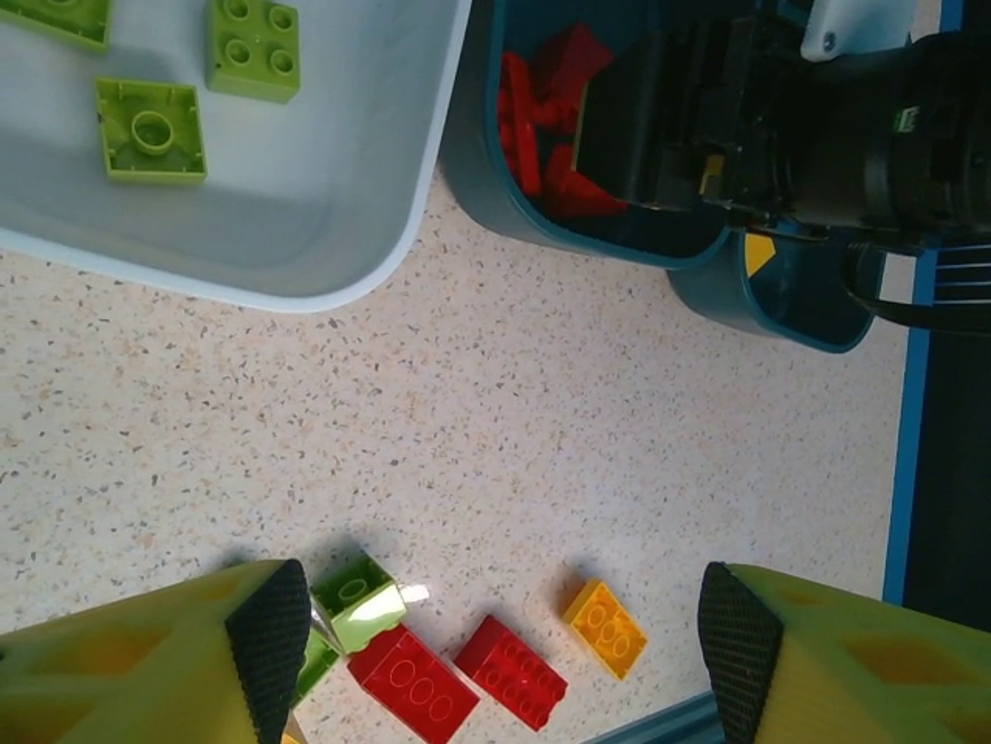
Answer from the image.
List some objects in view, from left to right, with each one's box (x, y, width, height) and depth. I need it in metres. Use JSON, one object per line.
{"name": "white plastic tray", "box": [0, 0, 471, 312], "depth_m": 0.262}
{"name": "green toy brick", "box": [96, 79, 111, 105], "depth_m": 0.211}
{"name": "green toy brick", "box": [206, 0, 94, 104], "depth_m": 0.227}
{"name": "green toy brick", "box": [293, 629, 48, 78], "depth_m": 0.274}
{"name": "green toy brick", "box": [313, 555, 93, 99], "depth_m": 0.258}
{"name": "red toy brick", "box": [348, 625, 130, 119], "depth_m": 0.280}
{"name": "dark blue plastic bin", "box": [441, 0, 312, 268], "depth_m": 0.258}
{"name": "red toy brick", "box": [455, 615, 112, 117], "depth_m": 0.316}
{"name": "red toy brick", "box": [499, 53, 43, 144], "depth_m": 0.280}
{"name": "yellow toy brick", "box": [564, 580, 83, 100], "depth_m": 0.355}
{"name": "dark blue plastic bin", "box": [669, 232, 215, 121], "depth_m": 0.454}

